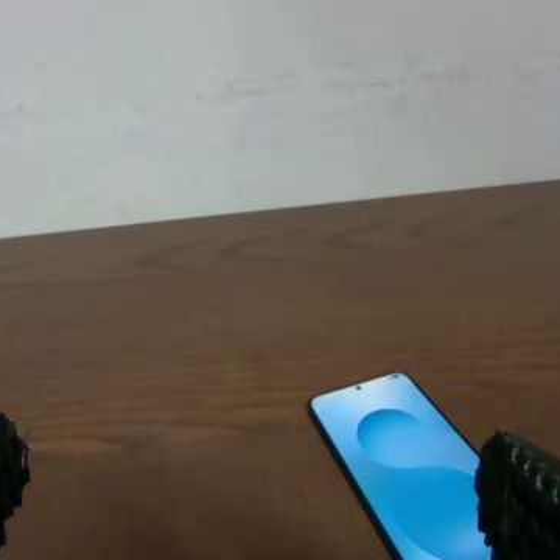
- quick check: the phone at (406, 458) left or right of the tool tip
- Right
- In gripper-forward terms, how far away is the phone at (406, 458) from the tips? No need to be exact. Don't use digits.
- Fourteen centimetres
